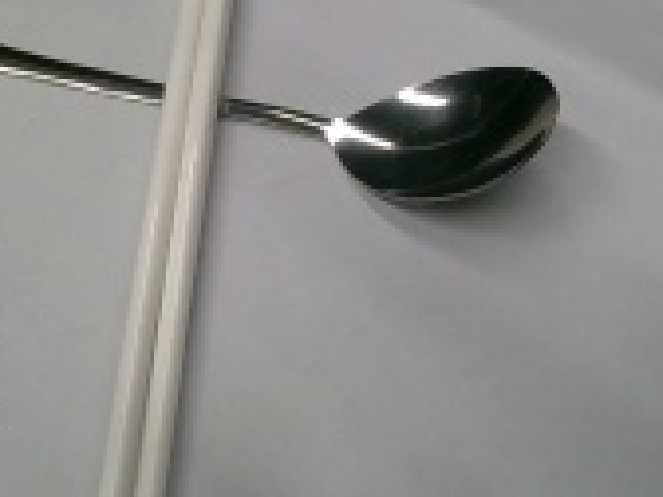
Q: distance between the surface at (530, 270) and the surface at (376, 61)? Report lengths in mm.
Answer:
around 71 millimeters
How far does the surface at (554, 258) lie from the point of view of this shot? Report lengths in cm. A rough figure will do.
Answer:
around 17 centimeters
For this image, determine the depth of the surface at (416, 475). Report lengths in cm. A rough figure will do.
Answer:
around 15 centimeters
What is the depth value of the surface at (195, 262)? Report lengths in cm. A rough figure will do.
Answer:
around 18 centimeters
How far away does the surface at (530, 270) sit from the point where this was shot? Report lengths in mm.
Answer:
around 167 millimeters
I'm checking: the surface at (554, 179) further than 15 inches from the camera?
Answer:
no
